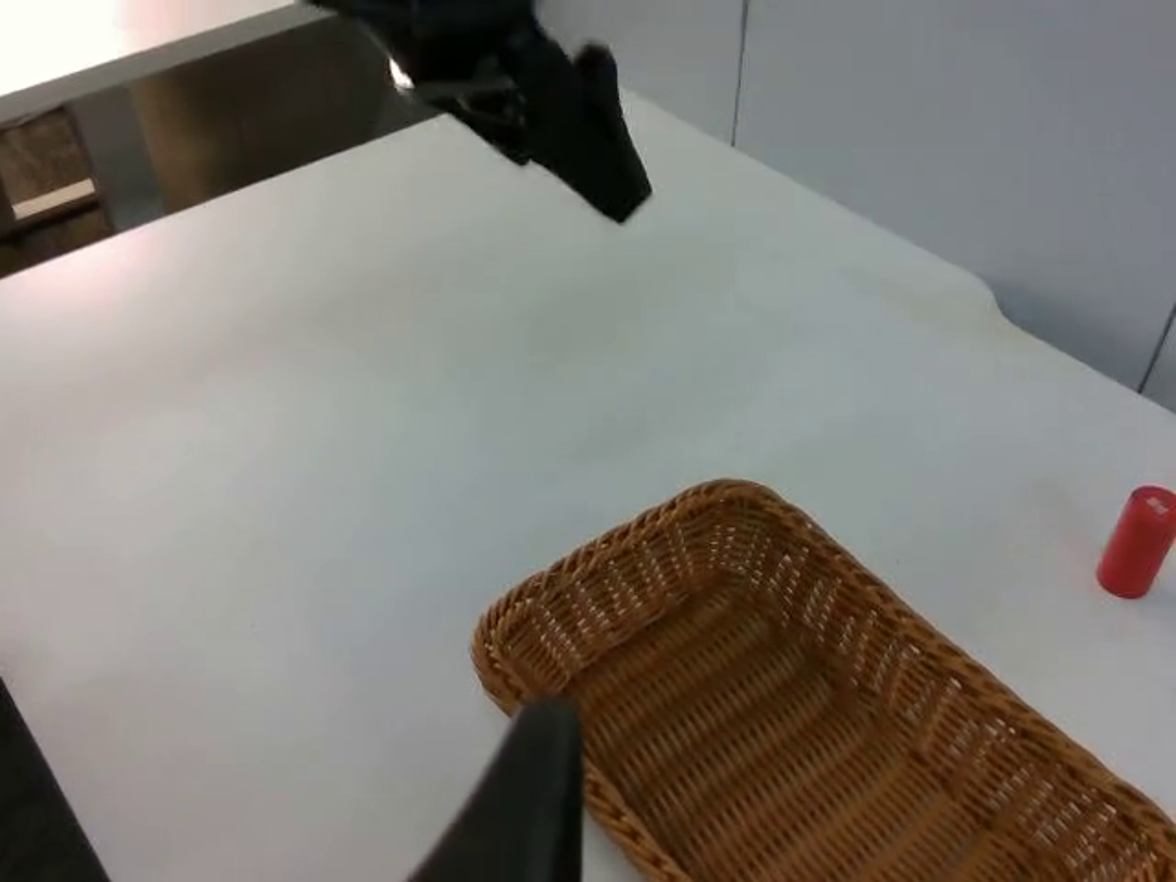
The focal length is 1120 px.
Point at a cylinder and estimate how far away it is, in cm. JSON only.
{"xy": [1134, 542], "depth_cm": 60.8}
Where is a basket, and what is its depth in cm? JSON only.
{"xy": [735, 644], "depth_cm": 58.6}
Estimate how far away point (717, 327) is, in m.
0.810
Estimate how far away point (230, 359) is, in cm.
77.8
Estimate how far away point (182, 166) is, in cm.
130.1
